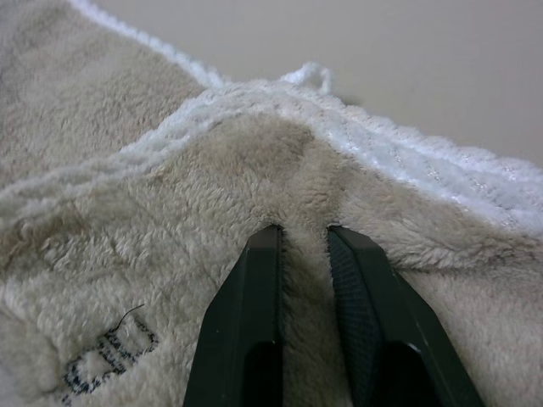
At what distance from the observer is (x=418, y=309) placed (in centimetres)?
6.8

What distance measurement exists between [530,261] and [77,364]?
112mm

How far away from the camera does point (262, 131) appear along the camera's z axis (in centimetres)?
10.5

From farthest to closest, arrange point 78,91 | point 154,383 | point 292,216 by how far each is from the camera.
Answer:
point 78,91, point 292,216, point 154,383

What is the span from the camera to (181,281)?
0.273ft

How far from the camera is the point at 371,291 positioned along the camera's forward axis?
69 mm

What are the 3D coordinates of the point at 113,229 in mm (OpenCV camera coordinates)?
(-40, 7, 87)

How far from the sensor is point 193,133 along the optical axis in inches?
4.19

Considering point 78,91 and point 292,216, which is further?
point 78,91

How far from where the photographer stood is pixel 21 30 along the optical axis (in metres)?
0.165

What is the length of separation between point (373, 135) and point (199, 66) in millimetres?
78

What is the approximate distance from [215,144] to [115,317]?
0.056 metres

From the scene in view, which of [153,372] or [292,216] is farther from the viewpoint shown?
[292,216]

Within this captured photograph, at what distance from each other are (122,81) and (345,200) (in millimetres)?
100

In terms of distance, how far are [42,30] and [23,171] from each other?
0.099m

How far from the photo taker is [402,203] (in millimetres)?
94

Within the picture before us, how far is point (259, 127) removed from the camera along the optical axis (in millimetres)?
106

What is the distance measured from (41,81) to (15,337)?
11.3 cm

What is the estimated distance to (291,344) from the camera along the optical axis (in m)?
0.078

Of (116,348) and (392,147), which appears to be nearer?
(116,348)

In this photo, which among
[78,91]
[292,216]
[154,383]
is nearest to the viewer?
[154,383]

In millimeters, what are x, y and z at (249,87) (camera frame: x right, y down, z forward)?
(-6, -41, 118)

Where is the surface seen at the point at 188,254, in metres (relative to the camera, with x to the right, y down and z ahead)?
(-0.020, 0.013, 0.087)
